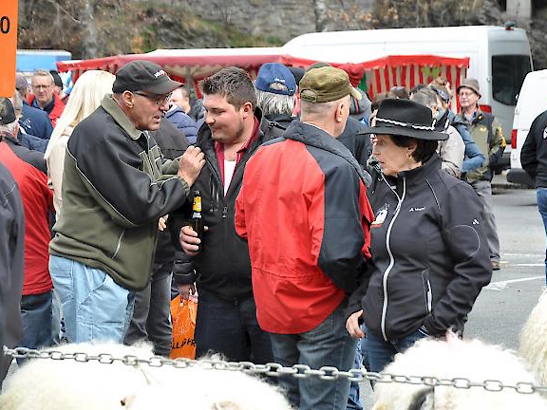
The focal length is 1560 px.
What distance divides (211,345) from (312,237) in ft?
4.68

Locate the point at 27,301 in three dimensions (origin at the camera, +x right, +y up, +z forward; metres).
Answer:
(-1.59, -0.62, 10.07)

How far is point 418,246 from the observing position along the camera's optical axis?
270 inches

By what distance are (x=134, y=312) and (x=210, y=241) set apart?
2146 millimetres

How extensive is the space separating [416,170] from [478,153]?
995 cm

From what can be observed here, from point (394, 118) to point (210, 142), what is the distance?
151cm

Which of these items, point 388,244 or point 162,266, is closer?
point 388,244

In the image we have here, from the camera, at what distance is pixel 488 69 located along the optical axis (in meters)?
32.7

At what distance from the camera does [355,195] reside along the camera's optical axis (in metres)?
7.08

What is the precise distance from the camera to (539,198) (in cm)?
1501

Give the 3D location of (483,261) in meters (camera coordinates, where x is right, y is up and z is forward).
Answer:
(0.92, -0.25, 6.79)

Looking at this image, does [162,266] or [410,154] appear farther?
[162,266]

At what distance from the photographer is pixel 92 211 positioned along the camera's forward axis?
26.2ft

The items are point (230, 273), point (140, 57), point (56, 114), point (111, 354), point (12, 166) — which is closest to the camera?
point (111, 354)

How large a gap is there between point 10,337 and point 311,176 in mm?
1549

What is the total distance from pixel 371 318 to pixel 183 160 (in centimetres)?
169

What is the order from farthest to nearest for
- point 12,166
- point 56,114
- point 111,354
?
point 56,114 > point 12,166 > point 111,354

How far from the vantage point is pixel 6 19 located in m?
6.65

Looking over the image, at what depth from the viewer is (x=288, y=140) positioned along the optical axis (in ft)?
24.0

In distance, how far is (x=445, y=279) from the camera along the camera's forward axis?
22.8 feet

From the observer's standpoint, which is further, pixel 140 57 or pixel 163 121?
pixel 140 57

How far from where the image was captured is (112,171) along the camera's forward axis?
7809 mm

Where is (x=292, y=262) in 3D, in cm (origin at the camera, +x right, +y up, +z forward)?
(9, -26, 710)
